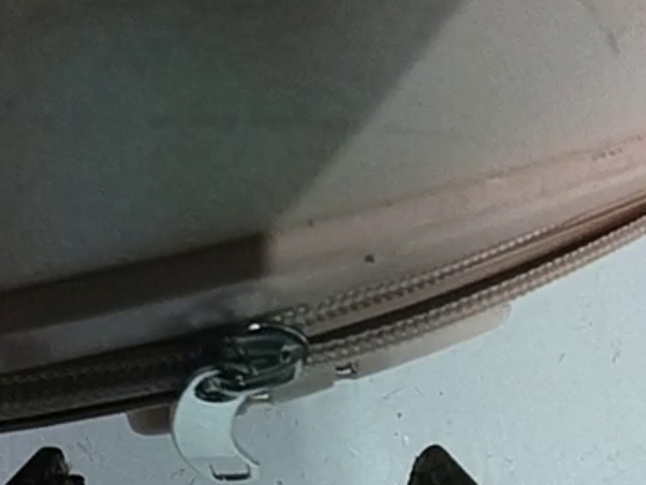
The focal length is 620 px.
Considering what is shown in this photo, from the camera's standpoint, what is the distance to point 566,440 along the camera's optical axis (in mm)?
212

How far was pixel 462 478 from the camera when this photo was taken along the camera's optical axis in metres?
0.087

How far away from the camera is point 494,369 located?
0.212 metres

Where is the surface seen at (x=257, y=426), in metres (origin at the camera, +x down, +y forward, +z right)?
(0.059, 0.191, -0.020)

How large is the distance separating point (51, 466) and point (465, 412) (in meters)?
0.154

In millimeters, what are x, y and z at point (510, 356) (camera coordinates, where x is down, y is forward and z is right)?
(42, 215, 68)

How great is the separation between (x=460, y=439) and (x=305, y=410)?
2.18 inches

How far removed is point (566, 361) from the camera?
219 mm

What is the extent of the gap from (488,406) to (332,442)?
0.057 m

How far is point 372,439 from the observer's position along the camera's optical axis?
0.198 meters

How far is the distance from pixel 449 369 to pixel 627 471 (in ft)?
0.299

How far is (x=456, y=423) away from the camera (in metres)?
0.205

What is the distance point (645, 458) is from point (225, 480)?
164 millimetres

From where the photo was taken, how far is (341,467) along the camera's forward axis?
0.193 m

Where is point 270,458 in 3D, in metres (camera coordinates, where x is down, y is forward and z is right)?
(0.070, 0.189, -0.016)

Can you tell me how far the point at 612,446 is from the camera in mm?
215

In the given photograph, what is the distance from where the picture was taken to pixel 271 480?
18.7cm
